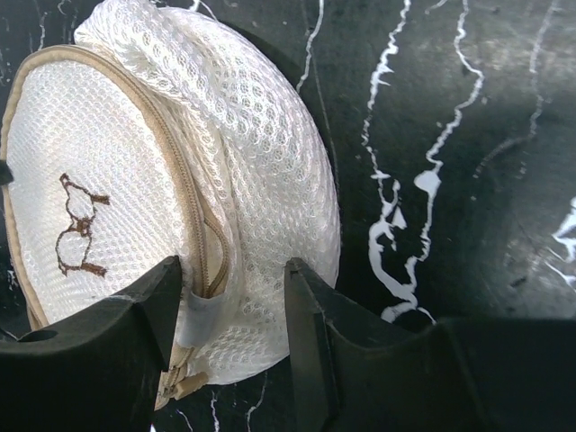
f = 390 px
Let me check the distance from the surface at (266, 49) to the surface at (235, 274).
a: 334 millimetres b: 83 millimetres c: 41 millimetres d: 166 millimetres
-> b
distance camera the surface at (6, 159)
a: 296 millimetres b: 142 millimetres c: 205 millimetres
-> c
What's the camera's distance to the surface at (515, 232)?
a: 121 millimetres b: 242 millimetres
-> a
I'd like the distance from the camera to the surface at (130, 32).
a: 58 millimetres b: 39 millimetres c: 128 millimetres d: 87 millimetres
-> c
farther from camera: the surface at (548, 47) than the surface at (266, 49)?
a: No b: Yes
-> a
